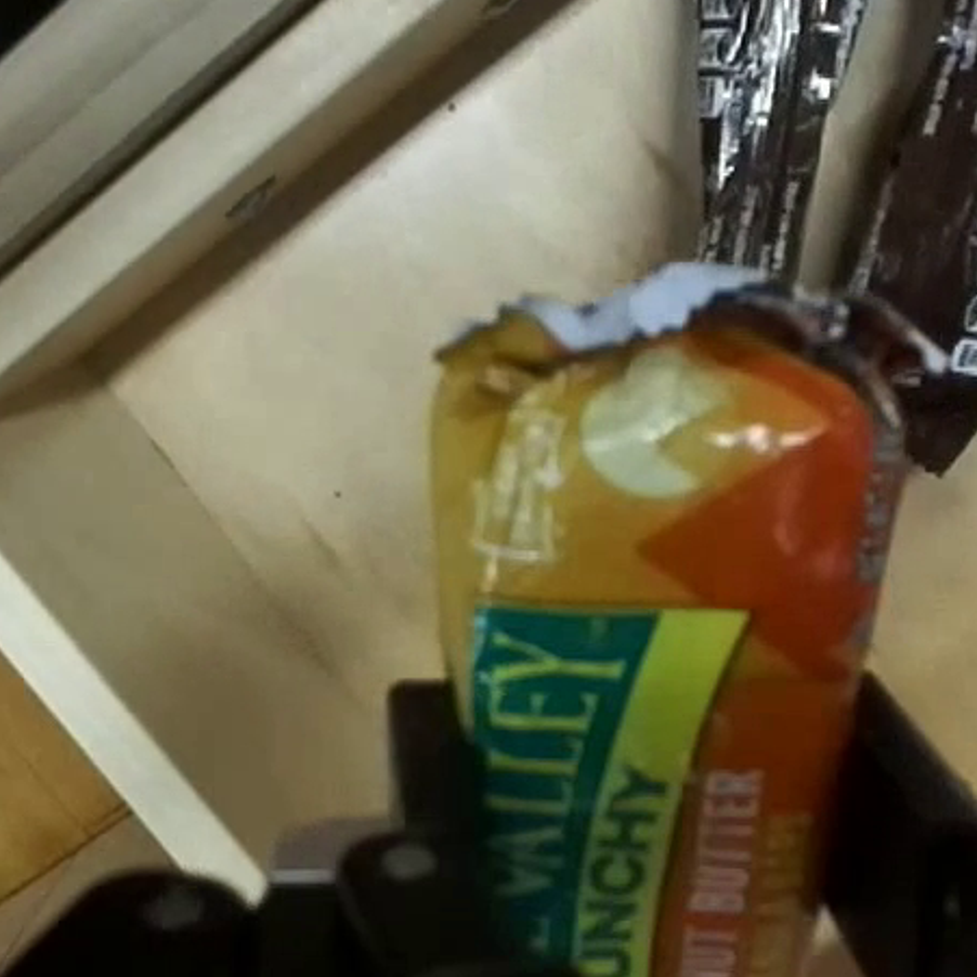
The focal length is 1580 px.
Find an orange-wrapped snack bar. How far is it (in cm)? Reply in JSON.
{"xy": [668, 434], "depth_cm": 13.4}
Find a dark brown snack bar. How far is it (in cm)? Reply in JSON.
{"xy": [936, 254], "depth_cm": 29.4}
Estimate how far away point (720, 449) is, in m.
0.133
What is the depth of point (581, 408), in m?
0.136
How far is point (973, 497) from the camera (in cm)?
33.4
